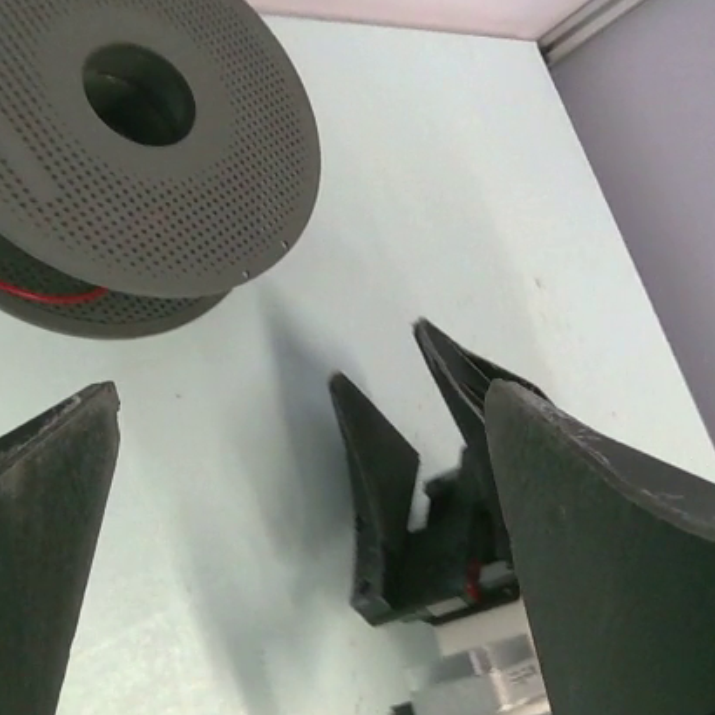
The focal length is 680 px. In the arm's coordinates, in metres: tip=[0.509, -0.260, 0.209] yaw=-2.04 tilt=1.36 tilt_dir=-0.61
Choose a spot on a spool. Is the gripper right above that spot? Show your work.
Spool: at (100, 122)
Going straight down, the gripper lands at: (61, 518)
Offset right in the picture ≈ -0.026 m (measured in the arm's xy plane; from this camera angle, the point appears right of the landing spot)
Offset up in the picture ≈ 0.155 m
Picture right, in the arm's axes = (cos(yaw), sin(yaw)) = (cos(-2.04), sin(-2.04)) = (-0.452, -0.892)
Picture up, in the arm's axes = (-sin(yaw), cos(yaw)) = (0.892, -0.452)
Move = offset right × picture right + offset up × picture up = -0.026 × (-0.452, -0.892) + 0.155 × (0.892, -0.452) = (0.150, -0.047) m
New position = tip + move = (0.509, -0.260) + (0.150, -0.047) = (0.659, -0.307) m
Distance to move = √(0.150² + (-0.047)²) = 0.157 m
Lined up (within 0.02 m)? 0.157 ≥ 0.02, so no
